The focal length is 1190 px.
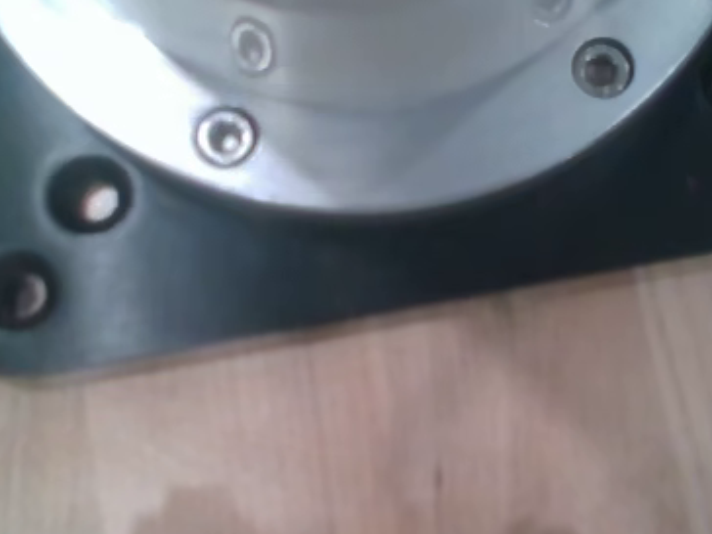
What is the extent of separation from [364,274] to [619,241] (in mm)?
38

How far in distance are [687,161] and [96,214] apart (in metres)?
0.09

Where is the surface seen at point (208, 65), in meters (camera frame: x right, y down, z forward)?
(-0.020, -0.028, 0.169)

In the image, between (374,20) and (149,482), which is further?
(149,482)

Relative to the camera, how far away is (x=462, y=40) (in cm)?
15.8

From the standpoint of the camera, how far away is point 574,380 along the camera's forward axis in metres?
0.18

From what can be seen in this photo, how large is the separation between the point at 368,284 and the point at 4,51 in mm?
64

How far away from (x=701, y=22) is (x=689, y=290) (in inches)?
1.56

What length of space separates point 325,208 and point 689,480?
0.219 ft

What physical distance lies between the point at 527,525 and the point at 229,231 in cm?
6.2

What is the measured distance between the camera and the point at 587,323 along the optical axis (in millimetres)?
178

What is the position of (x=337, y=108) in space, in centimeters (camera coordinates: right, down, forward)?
(-0.3, -2.2, 16.8)

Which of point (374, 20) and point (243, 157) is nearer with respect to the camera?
point (374, 20)

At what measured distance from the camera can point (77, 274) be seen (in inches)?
7.04

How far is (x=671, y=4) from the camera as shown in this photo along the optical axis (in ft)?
0.55

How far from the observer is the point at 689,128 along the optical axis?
17.7 centimetres

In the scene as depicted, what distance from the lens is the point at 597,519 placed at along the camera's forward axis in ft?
0.57

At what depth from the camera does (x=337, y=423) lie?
0.585ft

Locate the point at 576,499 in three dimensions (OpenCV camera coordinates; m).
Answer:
(0.032, 0.034, 0.174)

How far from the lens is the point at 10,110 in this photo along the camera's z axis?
0.18m
